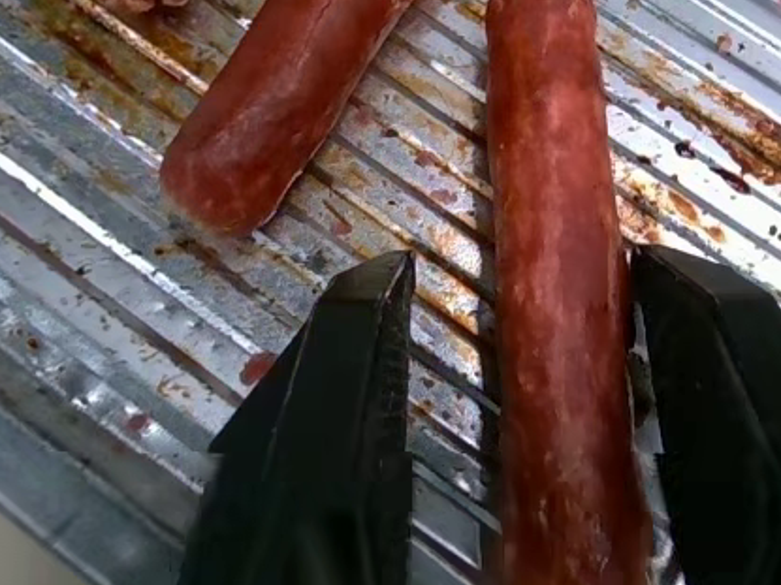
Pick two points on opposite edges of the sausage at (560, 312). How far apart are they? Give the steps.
Real span ≈ 1.8 cm
Endpoints: (495, 315), (629, 310)
Span in pixels = sqrt((629 - 495)^2 + (315 - 310)^2) = 134 px
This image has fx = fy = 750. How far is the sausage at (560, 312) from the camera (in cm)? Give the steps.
Depth = focal length * real span / span in pixels = 750 * 1.8 / 134 = 10.1 cm
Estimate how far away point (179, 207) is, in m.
0.100
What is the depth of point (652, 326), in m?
0.099
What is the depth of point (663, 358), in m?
0.092
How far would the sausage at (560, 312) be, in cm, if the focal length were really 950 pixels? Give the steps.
Depth = focal length * real span / span in pixels = 950 * 1.8 / 134 = 12.8 cm
